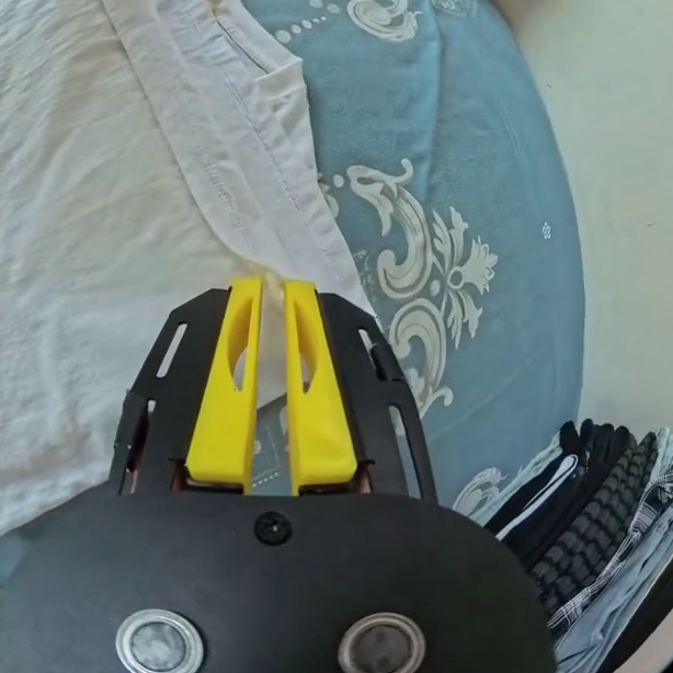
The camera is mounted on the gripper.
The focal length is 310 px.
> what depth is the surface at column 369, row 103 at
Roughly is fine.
roughly 13 inches
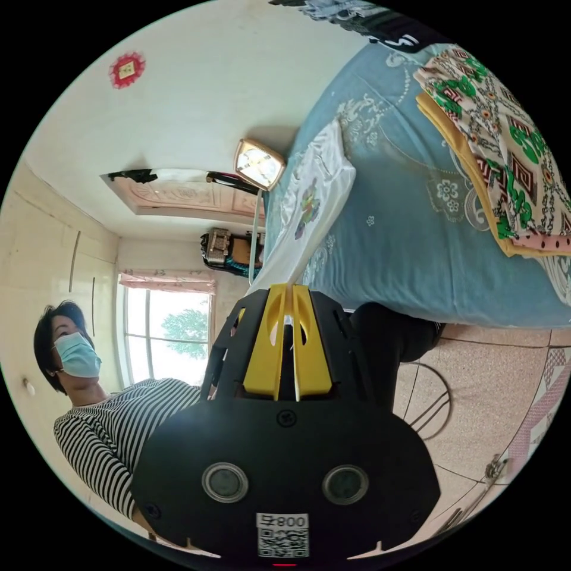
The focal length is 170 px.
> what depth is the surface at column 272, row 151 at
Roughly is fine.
roughly 45 inches
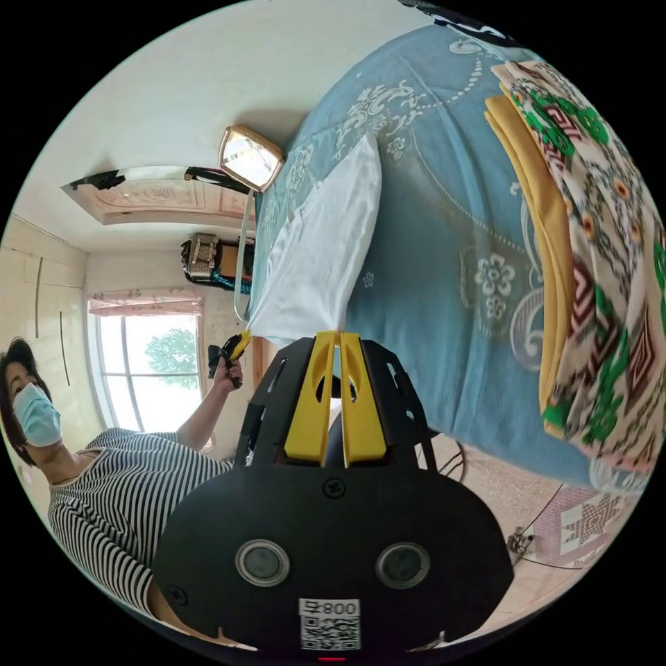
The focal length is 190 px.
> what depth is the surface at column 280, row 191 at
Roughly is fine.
roughly 38 inches
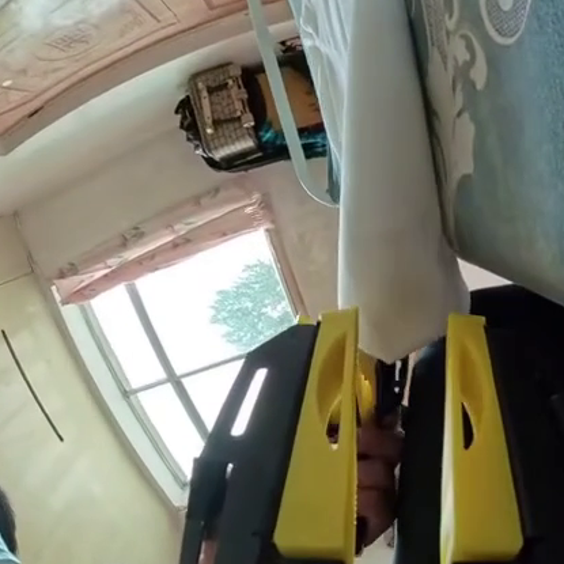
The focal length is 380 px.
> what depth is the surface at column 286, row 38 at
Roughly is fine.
roughly 105 inches
